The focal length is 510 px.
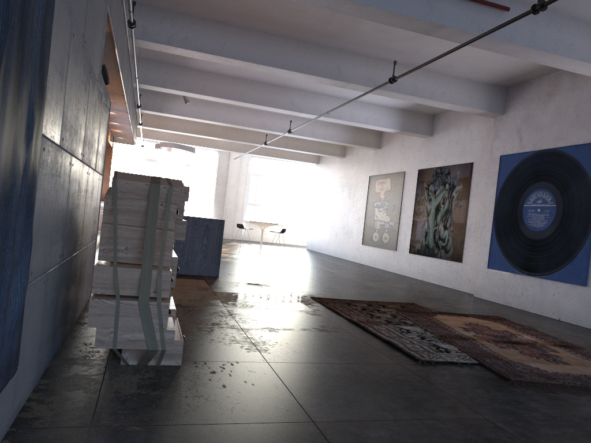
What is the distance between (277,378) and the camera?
11.3 ft

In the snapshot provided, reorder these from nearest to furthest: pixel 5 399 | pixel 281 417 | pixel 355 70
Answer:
pixel 5 399
pixel 281 417
pixel 355 70

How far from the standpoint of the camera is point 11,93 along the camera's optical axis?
5.44ft

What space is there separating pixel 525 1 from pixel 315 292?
482cm

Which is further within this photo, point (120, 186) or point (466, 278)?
point (466, 278)

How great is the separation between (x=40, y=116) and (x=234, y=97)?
9.15 m

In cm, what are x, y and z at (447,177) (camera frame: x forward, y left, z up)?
(1154, -294, 124)

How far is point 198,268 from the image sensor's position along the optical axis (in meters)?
8.48

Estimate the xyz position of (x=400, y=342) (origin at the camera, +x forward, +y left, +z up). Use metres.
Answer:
(4.79, -0.78, -1.03)

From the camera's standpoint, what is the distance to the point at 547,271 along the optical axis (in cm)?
813

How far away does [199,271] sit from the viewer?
8490 millimetres

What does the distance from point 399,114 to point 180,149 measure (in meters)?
5.82

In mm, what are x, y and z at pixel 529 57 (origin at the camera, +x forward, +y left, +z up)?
(6517, -2705, 2236)

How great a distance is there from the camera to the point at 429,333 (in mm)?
5472

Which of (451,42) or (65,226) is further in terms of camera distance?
(451,42)

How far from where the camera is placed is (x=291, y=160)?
66.3 ft

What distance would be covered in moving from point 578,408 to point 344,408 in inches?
67.3

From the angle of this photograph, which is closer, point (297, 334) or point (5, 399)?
point (5, 399)

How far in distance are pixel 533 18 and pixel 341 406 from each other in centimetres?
541

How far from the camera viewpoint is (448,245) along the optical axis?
1125 centimetres

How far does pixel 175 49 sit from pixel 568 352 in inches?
263

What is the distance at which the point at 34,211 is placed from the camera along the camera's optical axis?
2343mm

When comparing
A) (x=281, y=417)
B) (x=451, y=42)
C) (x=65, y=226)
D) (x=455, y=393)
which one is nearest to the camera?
(x=281, y=417)
